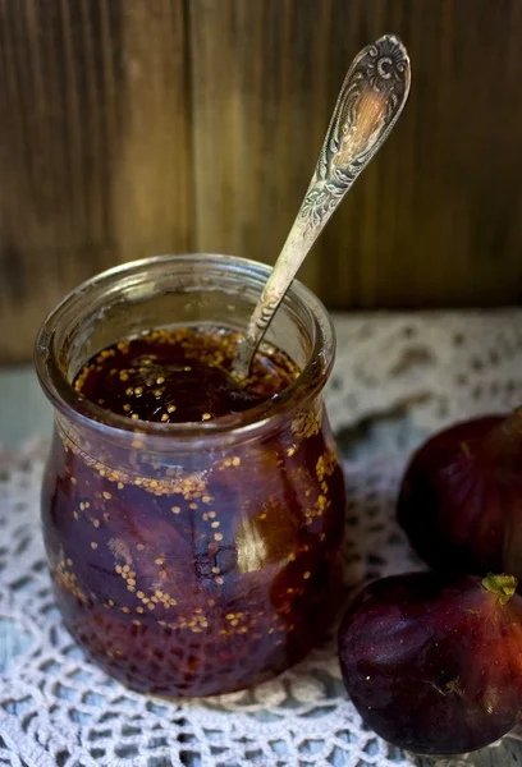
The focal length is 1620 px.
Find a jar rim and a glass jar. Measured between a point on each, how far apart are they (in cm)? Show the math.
Jar rim: at (183, 430), depth ~ 36.5 cm
Glass jar: at (189, 492), depth ~ 37.4 cm
Difference across the image ~ 1.5 cm
Depth difference = 37.4 - 36.5 = 0.9 cm
Total distance = sqrt(difference across the image**2 + depth difference**2) = sqrt(1.5**2 + 0.9**2) = 1.7 cm
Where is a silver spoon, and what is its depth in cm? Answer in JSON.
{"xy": [335, 168], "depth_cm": 37.1}
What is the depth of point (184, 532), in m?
0.377
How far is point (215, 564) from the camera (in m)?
0.380
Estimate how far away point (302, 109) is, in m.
0.477
